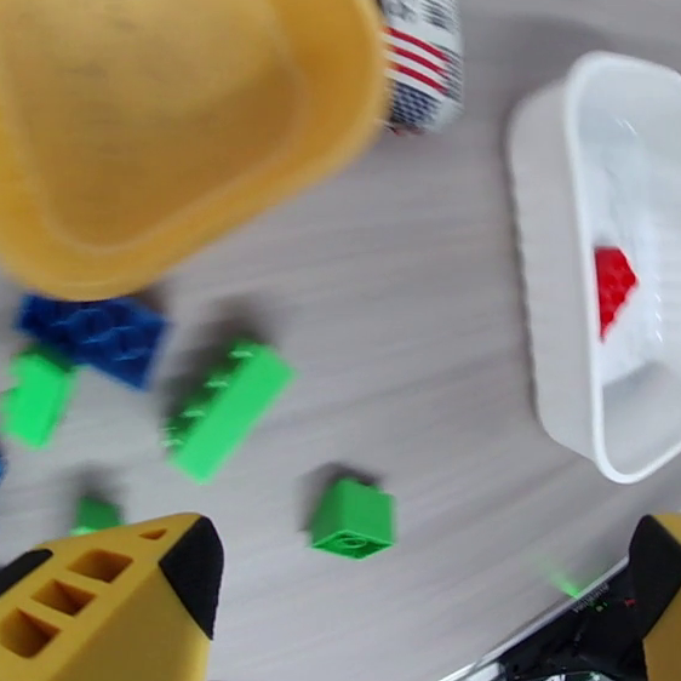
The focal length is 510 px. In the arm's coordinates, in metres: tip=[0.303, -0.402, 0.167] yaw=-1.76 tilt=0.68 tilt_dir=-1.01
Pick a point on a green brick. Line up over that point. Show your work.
Green brick: pixel (227, 408)
Where the gripper would land: (255, 423)
Gap right in the picture ~ -0.011 m
Gap up in the picture ~ 0.007 m
Picture right, in the arm's axes = (cos(yaw), sin(yaw)) = (cos(-1.76), sin(-1.76)) = (-0.188, -0.982)
Picture up, in the arm's axes = (-sin(yaw), cos(yaw)) = (0.982, -0.188)
Move = gap right * picture right + gap up * picture up = -0.011 * (-0.188, -0.982) + 0.007 * (0.982, -0.188) = (0.009, 0.009) m
New position = tip + move = (0.303, -0.402) + (0.009, 0.009) = (0.312, -0.393) m
Length of the move = sqrt(0.009**2 + 0.009**2) = 0.013 m
Lined up to begin with (within 0.02 m)? 0.013 < 0.02, so yes
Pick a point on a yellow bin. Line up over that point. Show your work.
Yellow bin: pixel (153, 110)
Where the gripper would land: (255, 423)
Gap right in the picture ~ -0.045 m
Gap up in the picture ~ 0.133 m
Picture right, in the arm's axes = (cos(yaw), sin(yaw)) = (cos(-1.76), sin(-1.76)) = (-0.188, -0.982)
Picture up, in the arm's axes = (-sin(yaw), cos(yaw)) = (0.982, -0.188)
Move = gap right * picture right + gap up * picture up = -0.045 * (-0.188, -0.982) + 0.133 * (0.982, -0.188) = (0.139, 0.019) m
New position = tip + move = (0.303, -0.402) + (0.139, 0.019) = (0.442, -0.383) m
Length of the move = sqrt(0.139**2 + 0.019**2) = 0.140 m
Lined up to begin with (within 0.02 m)? 0.140 >= 0.02, so no
